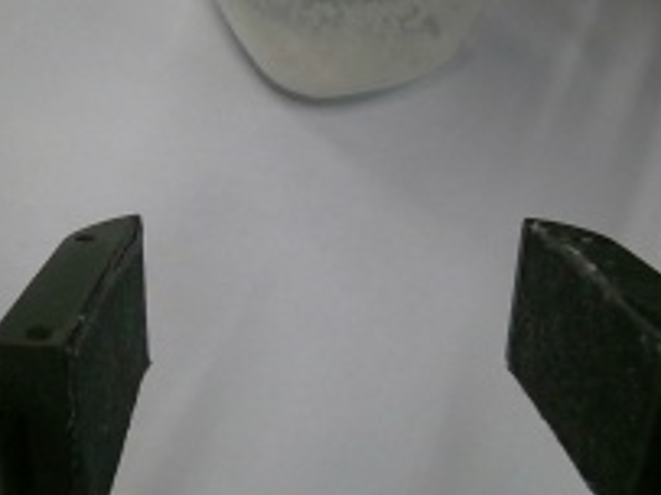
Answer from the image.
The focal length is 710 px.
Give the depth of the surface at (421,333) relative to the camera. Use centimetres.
19 cm.
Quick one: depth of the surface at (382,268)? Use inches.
It's 8 in away.
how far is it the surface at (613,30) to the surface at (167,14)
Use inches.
That's roughly 6 in.
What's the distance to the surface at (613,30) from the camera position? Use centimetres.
Roughly 26 cm from the viewpoint.
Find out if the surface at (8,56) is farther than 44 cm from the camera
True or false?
False
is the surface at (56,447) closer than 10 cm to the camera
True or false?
True
